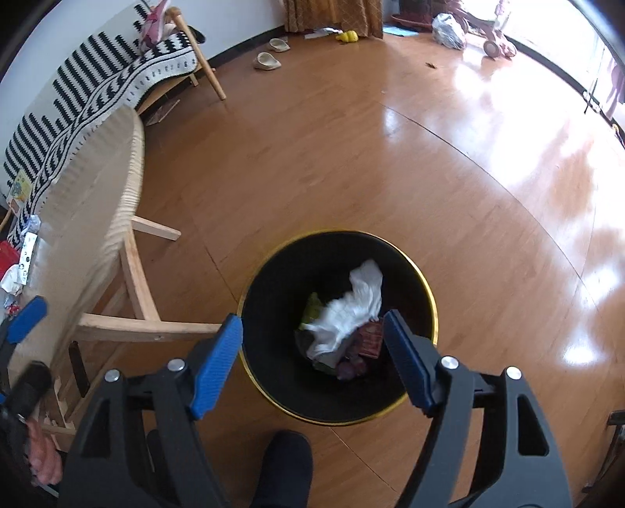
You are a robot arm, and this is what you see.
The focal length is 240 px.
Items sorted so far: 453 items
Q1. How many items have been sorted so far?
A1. A total of 453 items have been sorted so far.

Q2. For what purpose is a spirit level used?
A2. Checking whether a surface is level

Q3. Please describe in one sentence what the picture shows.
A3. A gripper with two blue-padded fingers is positioned over a black bin with a gold-coloured rim containing rubbish, on a glossy brown floor beside wooden-legged furniture.

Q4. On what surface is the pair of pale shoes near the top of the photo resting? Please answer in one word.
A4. Floor

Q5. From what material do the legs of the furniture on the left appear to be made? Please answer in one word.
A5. Wood

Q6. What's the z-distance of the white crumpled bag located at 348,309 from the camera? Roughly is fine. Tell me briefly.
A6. Roughly 13 inches from the viewpoint.

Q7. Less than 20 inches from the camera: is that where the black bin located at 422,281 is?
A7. Yes

